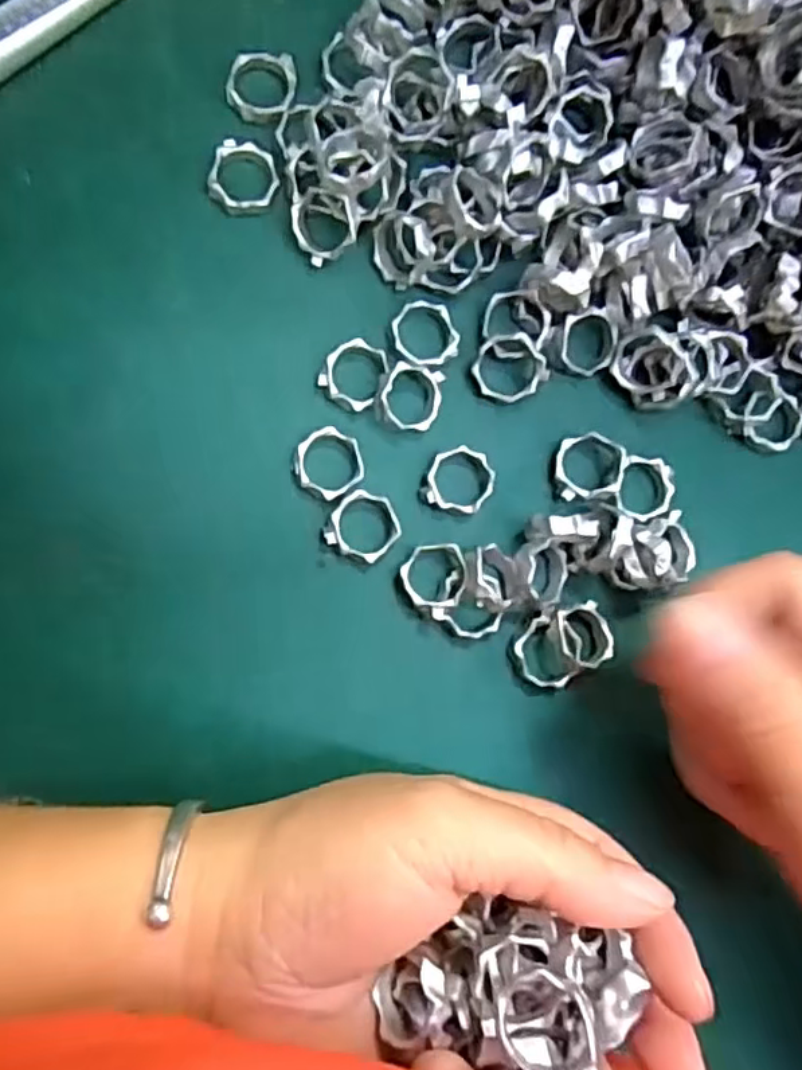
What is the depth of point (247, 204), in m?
0.23
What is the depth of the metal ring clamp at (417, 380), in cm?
23.6
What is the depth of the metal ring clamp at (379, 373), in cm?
23.7
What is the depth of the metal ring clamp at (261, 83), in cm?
24.0
